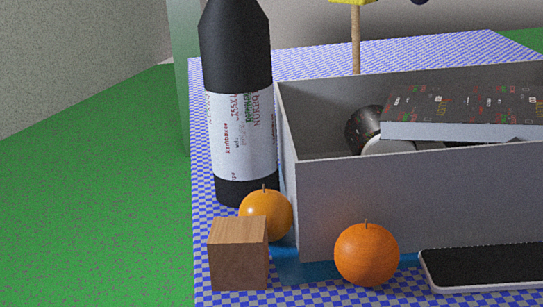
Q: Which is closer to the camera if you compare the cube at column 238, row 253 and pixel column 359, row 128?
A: The cube at column 238, row 253 is nearer the lens.
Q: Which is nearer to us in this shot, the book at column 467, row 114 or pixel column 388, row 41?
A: The book at column 467, row 114 is closer to the camera.
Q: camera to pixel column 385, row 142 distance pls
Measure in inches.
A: The depth is 33.1 inches.
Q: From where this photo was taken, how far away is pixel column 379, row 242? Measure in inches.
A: Pixel column 379, row 242 sits about 25.6 inches away.
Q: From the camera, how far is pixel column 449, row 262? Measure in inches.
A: The camera is 27.3 inches from pixel column 449, row 262.
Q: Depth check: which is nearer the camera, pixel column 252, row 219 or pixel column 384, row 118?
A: Pixel column 252, row 219 is in front.
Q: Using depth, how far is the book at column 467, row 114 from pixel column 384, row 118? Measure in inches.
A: It comes to 3.9 inches.
